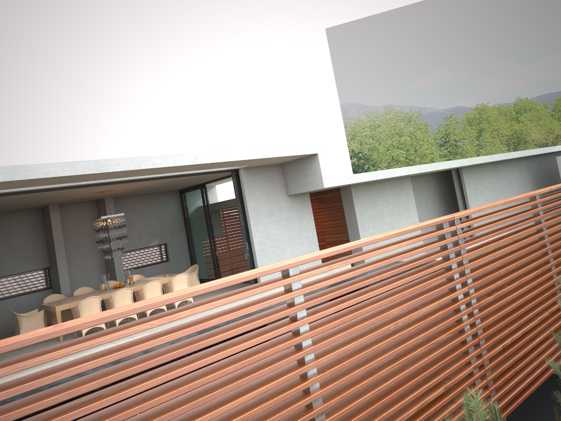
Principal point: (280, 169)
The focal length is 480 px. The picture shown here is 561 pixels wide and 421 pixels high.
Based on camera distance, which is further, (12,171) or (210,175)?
(210,175)

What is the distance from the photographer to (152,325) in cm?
227

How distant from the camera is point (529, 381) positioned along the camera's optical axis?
4438mm

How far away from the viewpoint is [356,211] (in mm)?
15451

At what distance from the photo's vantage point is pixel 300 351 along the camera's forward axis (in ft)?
9.27

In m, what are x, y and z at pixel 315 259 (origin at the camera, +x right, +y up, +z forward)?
(0.22, -0.56, 3.00)

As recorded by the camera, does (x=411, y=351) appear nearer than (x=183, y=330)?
No

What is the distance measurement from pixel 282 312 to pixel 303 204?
1129 cm

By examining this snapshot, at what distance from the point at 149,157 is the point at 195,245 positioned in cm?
744

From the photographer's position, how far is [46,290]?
13.7 meters

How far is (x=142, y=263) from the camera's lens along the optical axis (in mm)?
15792

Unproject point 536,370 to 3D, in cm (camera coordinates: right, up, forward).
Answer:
(244, -191, 463)

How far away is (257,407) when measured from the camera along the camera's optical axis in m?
2.57

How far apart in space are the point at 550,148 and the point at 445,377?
22.1 meters

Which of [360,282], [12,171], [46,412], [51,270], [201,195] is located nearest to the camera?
[46,412]

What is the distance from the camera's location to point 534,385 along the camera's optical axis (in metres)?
4.52

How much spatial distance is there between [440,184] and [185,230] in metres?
11.5

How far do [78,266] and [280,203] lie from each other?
20.9 feet

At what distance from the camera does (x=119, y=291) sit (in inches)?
429

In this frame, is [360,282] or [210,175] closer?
[360,282]

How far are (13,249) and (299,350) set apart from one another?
42.5ft

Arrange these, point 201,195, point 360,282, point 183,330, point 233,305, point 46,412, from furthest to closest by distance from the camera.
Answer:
point 201,195, point 233,305, point 360,282, point 183,330, point 46,412

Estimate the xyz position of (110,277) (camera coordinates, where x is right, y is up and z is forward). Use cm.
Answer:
(-515, -324, 1465)
